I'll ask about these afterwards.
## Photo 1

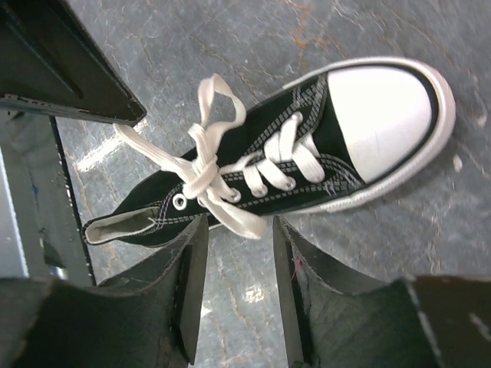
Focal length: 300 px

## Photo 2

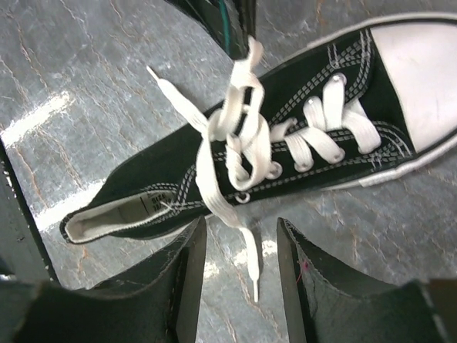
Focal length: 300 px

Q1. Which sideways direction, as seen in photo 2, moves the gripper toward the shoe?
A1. right

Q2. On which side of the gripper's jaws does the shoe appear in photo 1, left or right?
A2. right

